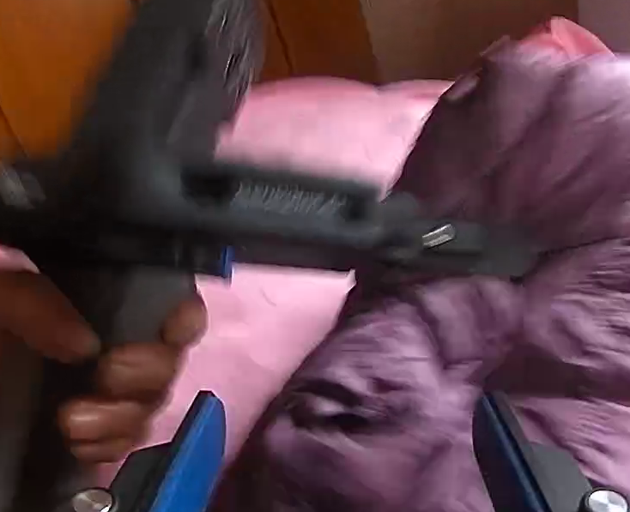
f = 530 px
Operator: Identify the one closer to the camera: point (x=35, y=41) or point (x=149, y=401).
Robot: point (x=149, y=401)
Operator: Please compute the straight-line distance between point (x=39, y=231) and point (x=321, y=43).
Robot: 155.1 cm
Operator: how far apart point (x=178, y=316) and point (x=401, y=64)
Robot: 166.7 cm
Operator: Distance of point (x=321, y=43) from the lens?
Robot: 153.5 cm
Operator: From the camera, how far is point (x=401, y=64)?
Robot: 165.9 cm
Operator: At what distance from the camera does point (x=204, y=10) appear?
Robot: 13.5 cm
Operator: What's the length of the vector from point (x=149, y=401) to point (x=204, y=10)?
Robot: 12.1 cm
Operator: I'm trying to tell which is farther from the camera, point (x=39, y=231) or point (x=178, y=316).
Robot: point (x=178, y=316)
